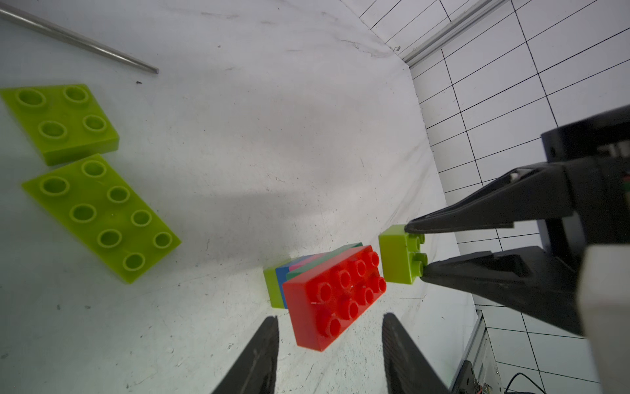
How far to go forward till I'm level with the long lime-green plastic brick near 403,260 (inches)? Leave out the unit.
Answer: 1.9
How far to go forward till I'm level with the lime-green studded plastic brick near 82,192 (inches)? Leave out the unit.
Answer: 1.6
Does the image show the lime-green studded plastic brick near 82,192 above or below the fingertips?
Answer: above
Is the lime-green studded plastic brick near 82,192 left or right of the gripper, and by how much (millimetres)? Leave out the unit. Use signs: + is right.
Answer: -125
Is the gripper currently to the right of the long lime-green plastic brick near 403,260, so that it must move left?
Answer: no
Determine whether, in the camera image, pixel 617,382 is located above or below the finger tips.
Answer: below
